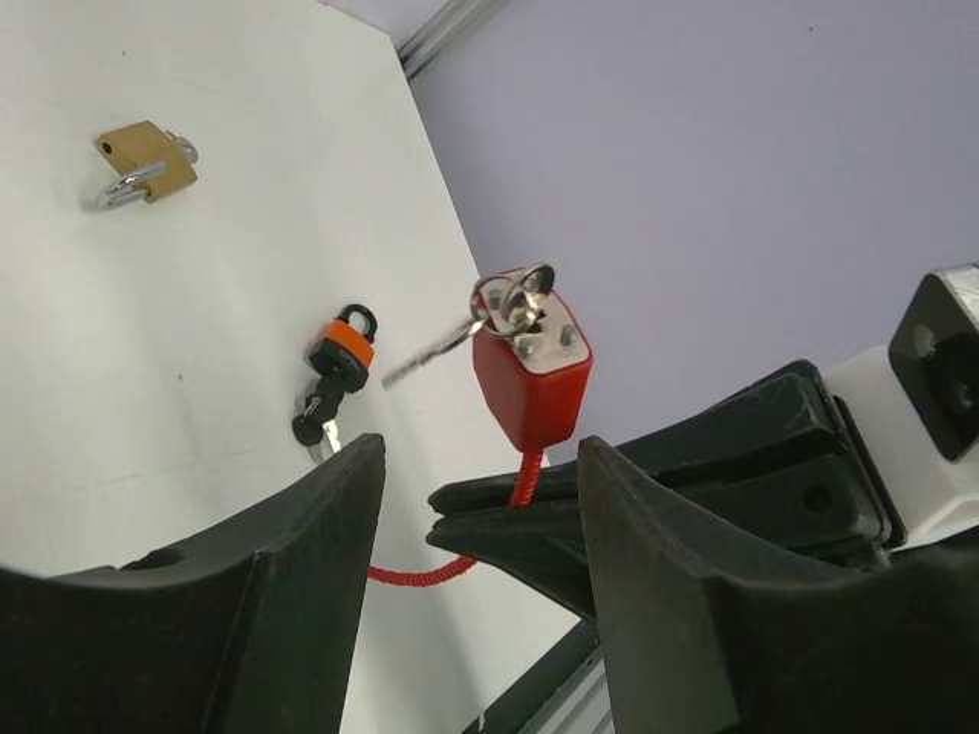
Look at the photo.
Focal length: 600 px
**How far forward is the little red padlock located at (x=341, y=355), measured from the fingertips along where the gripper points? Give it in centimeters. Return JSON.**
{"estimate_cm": 21.5}

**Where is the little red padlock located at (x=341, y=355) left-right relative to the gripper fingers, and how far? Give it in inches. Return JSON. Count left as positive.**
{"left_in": 4.2}

